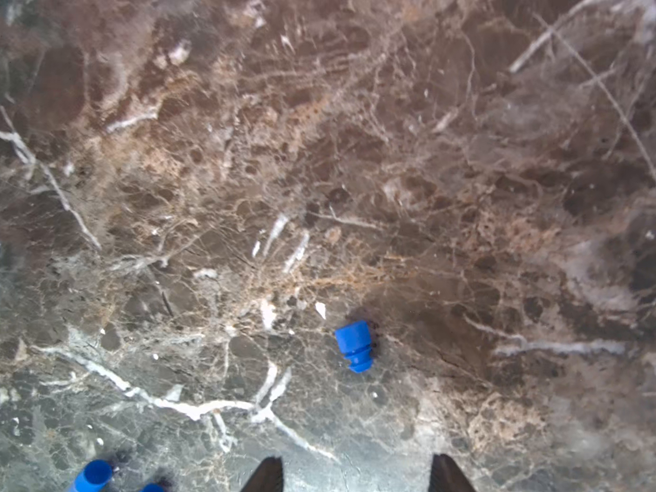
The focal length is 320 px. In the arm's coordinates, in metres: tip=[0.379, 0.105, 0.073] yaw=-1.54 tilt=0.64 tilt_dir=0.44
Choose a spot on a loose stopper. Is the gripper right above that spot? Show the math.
Loose stopper: pixel (354, 345)
Going straight down, the gripper lands at: (389, 418)
Error right in the image ≈ -0.013 m
Error up in the image ≈ 0.032 m
Image right, in the arm's axes = (cos(yaw), sin(yaw)) = (cos(-1.54), sin(-1.54)) = (0.031, -1.000)
Image up, in the arm's axes = (-sin(yaw), cos(yaw)) = (1.000, 0.031)
Move = error right * image right + error up * image up = -0.013 * (0.031, -1.000) + 0.032 * (1.000, 0.031) = (0.032, 0.014) m
Goal = tip + move = (0.379, 0.105) + (0.032, 0.014) = (0.411, 0.119) m
Length of the move = sqrt(0.032^2 + 0.014^2) = 0.035 m
Lined up (within 0.02 m)? 0.035 >= 0.02, so no
